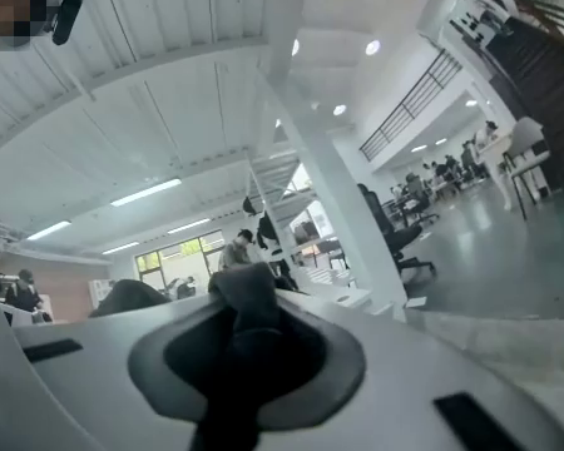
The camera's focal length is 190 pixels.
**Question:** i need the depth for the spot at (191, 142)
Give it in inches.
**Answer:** ~90.0 in

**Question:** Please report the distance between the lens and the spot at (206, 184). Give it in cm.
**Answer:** ~367.7 cm

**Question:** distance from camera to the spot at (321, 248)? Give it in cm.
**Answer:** ~254.8 cm

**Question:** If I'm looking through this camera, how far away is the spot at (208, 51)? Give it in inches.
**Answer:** ~42.5 in

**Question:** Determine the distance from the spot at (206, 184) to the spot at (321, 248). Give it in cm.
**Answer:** ~266.3 cm

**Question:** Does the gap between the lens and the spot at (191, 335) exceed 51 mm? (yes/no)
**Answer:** yes

